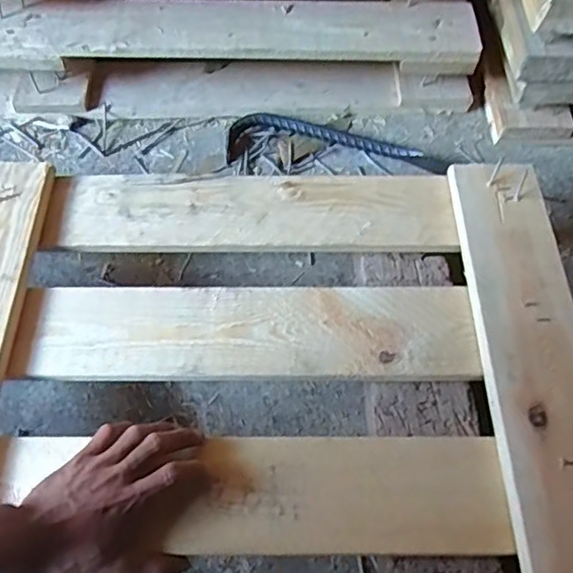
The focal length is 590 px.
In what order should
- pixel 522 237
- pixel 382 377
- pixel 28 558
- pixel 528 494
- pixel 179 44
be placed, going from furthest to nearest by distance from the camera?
pixel 179 44 → pixel 522 237 → pixel 382 377 → pixel 528 494 → pixel 28 558

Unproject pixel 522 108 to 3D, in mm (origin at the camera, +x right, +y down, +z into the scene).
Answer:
(326, -245, 808)

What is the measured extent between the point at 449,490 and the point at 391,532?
6.2cm

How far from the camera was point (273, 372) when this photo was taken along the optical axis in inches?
21.85

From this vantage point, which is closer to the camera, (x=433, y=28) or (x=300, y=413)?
(x=300, y=413)

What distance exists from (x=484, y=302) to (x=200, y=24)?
21.16 inches

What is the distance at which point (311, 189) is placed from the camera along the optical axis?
2.186 feet

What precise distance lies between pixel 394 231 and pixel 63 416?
1.342 feet

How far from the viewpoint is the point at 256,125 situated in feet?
2.739

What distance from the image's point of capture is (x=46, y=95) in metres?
0.846

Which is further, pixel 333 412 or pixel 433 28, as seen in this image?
pixel 433 28

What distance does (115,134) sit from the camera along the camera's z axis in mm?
857

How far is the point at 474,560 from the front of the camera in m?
0.493

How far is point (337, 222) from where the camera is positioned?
64.8 cm

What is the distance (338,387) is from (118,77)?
57.7 centimetres

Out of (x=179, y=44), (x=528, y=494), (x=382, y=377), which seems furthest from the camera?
(x=179, y=44)

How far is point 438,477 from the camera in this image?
1.661 ft

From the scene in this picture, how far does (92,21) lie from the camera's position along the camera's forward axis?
79.2 cm

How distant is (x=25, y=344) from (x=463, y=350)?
42.4 centimetres

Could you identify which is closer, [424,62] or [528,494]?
[528,494]

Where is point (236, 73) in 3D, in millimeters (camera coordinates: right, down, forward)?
(-76, -322, 886)

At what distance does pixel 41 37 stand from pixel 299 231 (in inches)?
18.31

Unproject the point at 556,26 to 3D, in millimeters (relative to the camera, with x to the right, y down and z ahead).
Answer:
(319, -307, 693)
